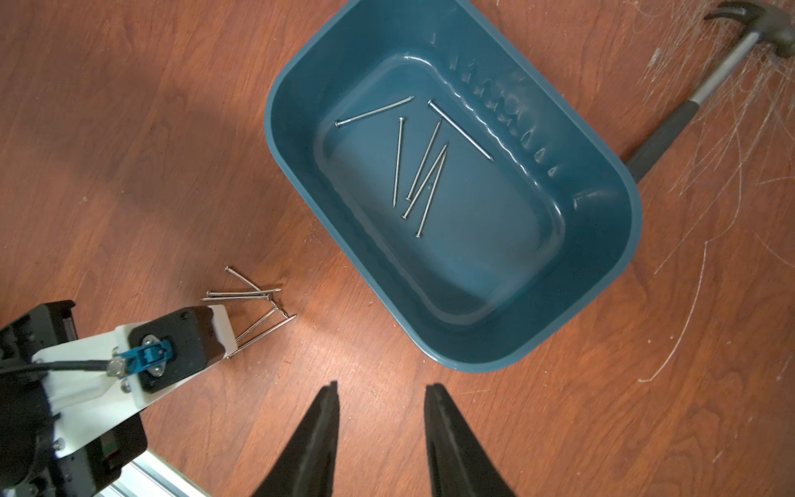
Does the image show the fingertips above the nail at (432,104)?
no
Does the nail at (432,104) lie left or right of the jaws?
right
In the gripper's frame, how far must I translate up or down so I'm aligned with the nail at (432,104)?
up by 82 mm
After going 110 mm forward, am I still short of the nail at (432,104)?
yes
